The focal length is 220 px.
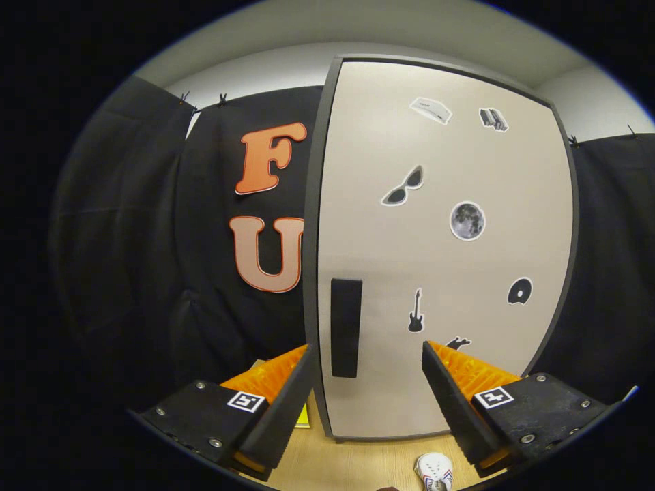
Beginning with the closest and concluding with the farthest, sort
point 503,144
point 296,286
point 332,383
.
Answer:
point 503,144 → point 332,383 → point 296,286

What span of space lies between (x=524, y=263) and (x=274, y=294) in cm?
76.2

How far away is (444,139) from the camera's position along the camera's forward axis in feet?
0.650

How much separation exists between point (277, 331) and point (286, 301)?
162 millimetres

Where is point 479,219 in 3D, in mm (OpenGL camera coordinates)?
(161, 35, -200)

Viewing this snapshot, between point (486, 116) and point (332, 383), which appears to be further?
point (332, 383)

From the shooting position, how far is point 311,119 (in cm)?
74.3

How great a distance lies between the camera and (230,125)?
80.8 centimetres

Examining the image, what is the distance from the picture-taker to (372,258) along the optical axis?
0.225m

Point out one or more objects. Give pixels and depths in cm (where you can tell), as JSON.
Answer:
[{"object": "shoe cabinet", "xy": [445, 260], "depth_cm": 21.2}, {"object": "white shoe", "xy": [436, 472]}, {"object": "dark vertical handle", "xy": [346, 326], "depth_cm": 22.9}, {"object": "light wooden floor", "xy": [351, 463]}]

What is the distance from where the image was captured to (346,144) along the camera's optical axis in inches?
8.59

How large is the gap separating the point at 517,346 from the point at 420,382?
6.22 inches

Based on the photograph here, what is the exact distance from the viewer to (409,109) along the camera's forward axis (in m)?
0.202

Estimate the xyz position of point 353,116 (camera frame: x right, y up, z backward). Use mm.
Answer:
(21, 169, -214)

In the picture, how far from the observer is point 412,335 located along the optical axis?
0.746 ft

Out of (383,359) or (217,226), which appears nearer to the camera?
(383,359)

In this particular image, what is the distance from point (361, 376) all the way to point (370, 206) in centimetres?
24.6

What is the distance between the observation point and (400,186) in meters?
0.213
